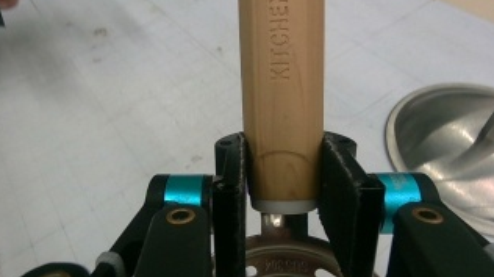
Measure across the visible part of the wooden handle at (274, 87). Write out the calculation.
Physical size ≈ 2.3 cm
Endpoints: (243, 87), (322, 87)
Size in pixels = 322 − 243 = 79 px
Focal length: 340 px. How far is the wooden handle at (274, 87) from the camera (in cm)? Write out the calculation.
Distance = focal length × physical size ÷ size in pixels = 340 × 2.3 ÷ 79 = 9.9 cm
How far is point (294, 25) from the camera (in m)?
0.093
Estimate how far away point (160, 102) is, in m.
0.327
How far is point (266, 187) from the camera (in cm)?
10.2
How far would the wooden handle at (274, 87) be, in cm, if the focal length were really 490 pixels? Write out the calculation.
Distance = focal length × physical size ÷ size in pixels = 490 × 2.3 ÷ 79 = 14.3 cm
